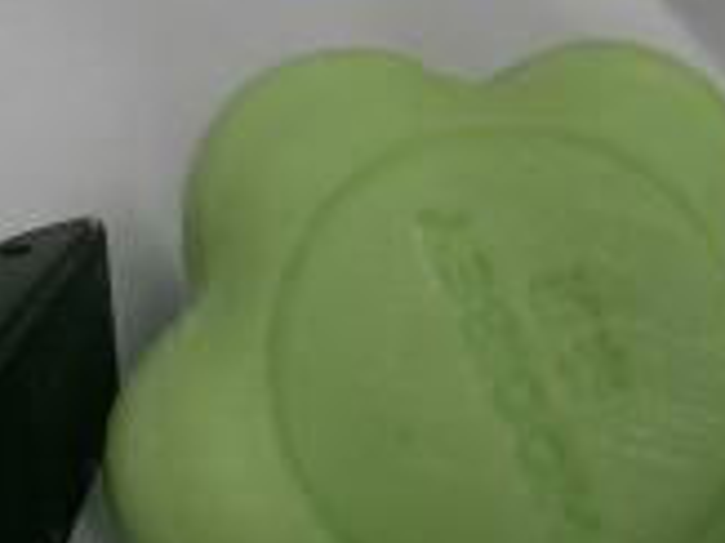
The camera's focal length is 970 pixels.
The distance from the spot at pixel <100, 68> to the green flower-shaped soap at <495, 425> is 6.7 cm.
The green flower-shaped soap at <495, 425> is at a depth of 7.3 cm.
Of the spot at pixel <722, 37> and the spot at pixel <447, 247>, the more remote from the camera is the spot at pixel <722, 37>.
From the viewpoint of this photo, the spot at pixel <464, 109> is 8.0 cm away.
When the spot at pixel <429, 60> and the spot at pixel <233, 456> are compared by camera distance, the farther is the spot at pixel <429, 60>.
